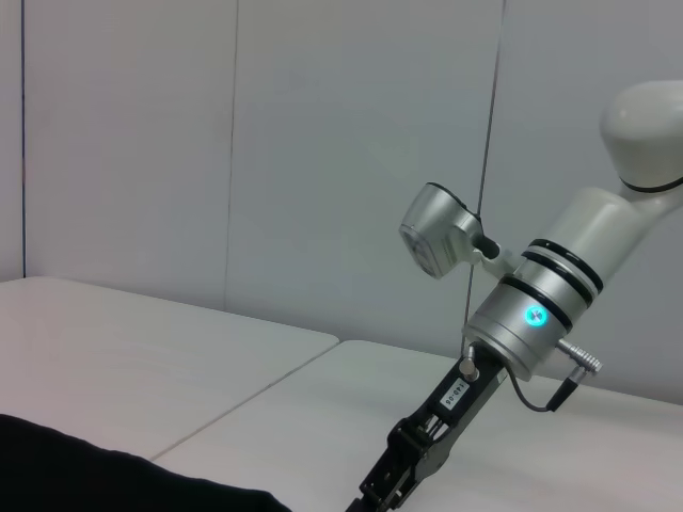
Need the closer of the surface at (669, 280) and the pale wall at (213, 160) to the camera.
surface at (669, 280)

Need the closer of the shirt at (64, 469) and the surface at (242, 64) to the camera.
shirt at (64, 469)

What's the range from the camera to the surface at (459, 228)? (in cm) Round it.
51

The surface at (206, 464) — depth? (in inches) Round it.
22

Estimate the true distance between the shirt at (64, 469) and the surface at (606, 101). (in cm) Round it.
71

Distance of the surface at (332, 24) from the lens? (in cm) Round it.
90

